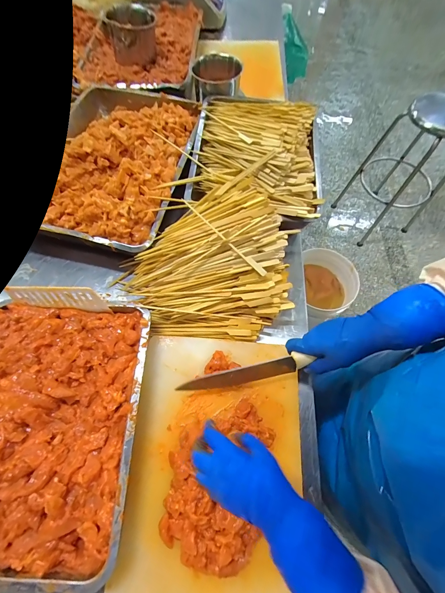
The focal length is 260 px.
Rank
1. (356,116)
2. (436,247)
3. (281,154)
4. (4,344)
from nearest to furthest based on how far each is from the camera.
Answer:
(4,344), (281,154), (436,247), (356,116)

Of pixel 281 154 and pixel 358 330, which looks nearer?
pixel 358 330

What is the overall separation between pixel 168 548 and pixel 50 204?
2.099 feet

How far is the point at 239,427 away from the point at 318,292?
3.092 ft

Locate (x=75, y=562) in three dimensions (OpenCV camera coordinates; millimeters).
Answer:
(-193, 351, 319)

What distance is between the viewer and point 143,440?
40.0 centimetres

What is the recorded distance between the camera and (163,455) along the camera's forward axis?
40.0cm

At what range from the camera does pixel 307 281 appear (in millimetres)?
1228

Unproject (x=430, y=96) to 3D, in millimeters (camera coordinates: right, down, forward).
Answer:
(871, -833, 1140)

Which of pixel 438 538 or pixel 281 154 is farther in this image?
pixel 281 154

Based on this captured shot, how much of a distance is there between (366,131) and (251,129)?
2098 millimetres

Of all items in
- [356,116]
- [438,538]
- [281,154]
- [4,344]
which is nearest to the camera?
[438,538]

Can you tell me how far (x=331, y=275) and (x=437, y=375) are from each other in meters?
1.087

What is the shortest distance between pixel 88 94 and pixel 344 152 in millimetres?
1969

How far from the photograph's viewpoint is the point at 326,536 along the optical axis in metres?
0.266

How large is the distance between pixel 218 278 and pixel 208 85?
1.915 feet

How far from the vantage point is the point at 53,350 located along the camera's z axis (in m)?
0.417

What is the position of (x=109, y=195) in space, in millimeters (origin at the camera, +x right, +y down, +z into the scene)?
(-225, -199, 516)

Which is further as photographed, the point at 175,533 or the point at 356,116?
the point at 356,116

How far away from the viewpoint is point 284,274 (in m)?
0.473

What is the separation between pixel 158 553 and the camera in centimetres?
34.3

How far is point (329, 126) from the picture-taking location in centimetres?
226.0

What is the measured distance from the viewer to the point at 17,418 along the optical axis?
1.202 ft
